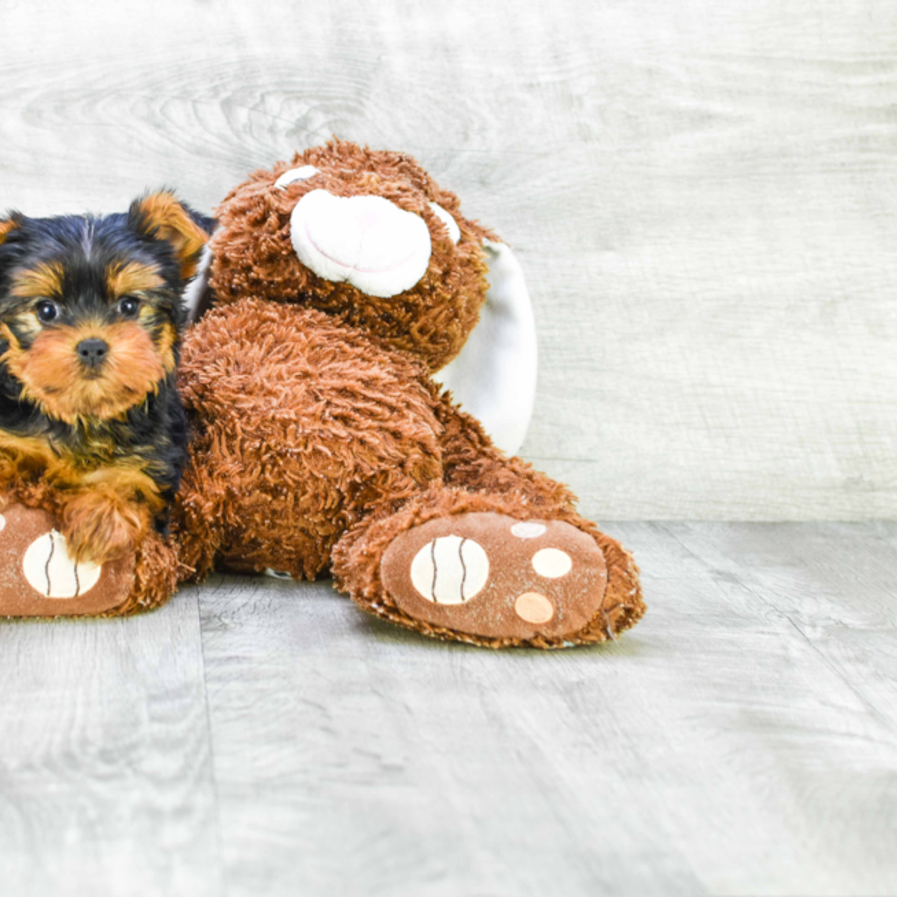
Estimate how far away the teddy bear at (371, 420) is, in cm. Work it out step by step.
Opposite edges: (409, 155), (409, 628)
Real size ≈ 23.0 cm
Apparent size = 628 - 155 = 473 px
Focal length ≈ 1590 px
Distance = focal length × real size / apparent size = 1590 × 23.0 / 473 = 77.3 cm
